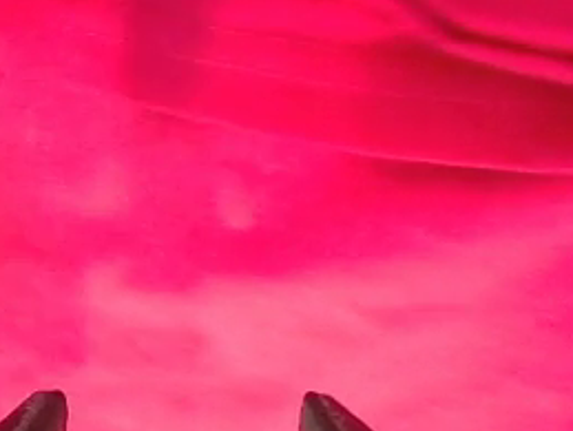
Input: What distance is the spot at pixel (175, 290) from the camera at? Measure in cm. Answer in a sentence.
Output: From the lens, the spot at pixel (175, 290) is about 21.6 centimeters away.
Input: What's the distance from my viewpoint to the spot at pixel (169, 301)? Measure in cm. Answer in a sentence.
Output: The spot at pixel (169, 301) has a depth from the camera of 21.8 centimeters.
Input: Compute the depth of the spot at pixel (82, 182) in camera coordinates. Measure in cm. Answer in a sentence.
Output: The range from the camera to the spot at pixel (82, 182) is 21.1 centimeters.
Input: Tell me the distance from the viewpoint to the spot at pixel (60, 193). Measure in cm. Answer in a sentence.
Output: In camera coordinates, the spot at pixel (60, 193) has a depth of 21.4 centimeters.
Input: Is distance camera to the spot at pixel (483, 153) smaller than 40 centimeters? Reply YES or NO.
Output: YES
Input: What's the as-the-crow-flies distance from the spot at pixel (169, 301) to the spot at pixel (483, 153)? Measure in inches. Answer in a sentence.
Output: From the spot at pixel (169, 301) to the spot at pixel (483, 153) it is 3.4 inches.
